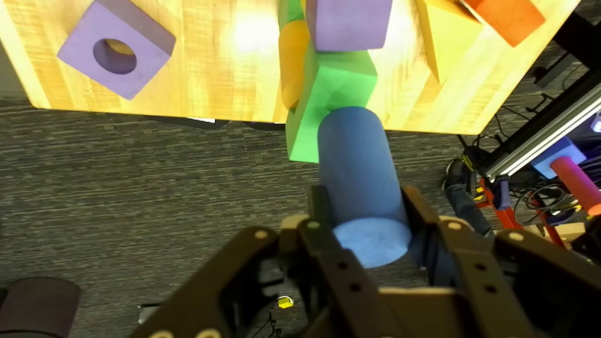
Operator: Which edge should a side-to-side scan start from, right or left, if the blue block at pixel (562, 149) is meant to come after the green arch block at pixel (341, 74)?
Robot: left
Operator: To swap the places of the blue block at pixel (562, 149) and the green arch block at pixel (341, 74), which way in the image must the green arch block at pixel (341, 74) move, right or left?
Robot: right
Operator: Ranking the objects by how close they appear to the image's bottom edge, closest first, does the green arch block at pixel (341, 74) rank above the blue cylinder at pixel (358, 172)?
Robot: no
